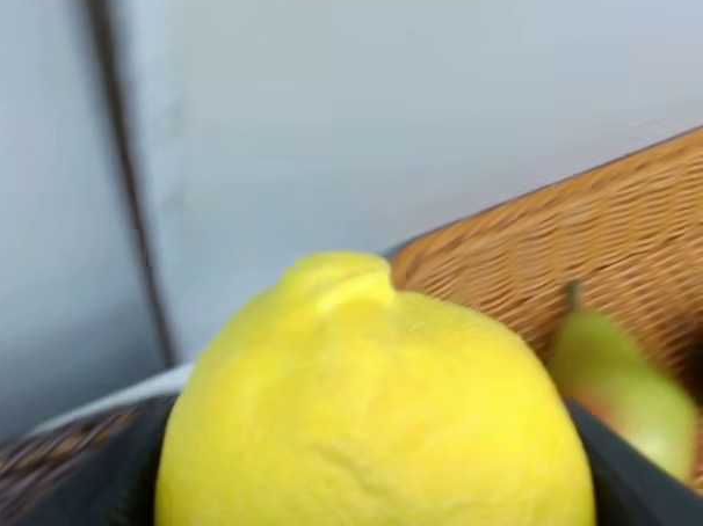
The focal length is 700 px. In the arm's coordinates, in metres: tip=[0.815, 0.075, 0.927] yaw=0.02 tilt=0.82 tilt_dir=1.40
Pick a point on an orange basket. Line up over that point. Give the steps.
Orange basket: pixel (564, 260)
Where the gripper would land: (357, 423)
Gap right in the image ≈ 0.143 m
Gap up in the image ≈ 0.108 m
Image right, in the arm's axes = (cos(yaw), sin(yaw)) = (cos(0.02), sin(0.02)) = (1.000, 0.020)
Image up, in the arm's axes = (-sin(yaw), cos(yaw)) = (-0.020, 1.000)
Move = gap right × image right + gap up × image up = 0.143 × (1.000, 0.020) + 0.108 × (-0.020, 1.000) = (0.141, 0.111) m
Goal = tip + move = (0.815, 0.075) + (0.141, 0.111) = (0.956, 0.186) m
Length of the move = √(0.141² + 0.111²) = 0.179 m
Already lined up (within 0.02 m)? 0.179 ≥ 0.02, so no
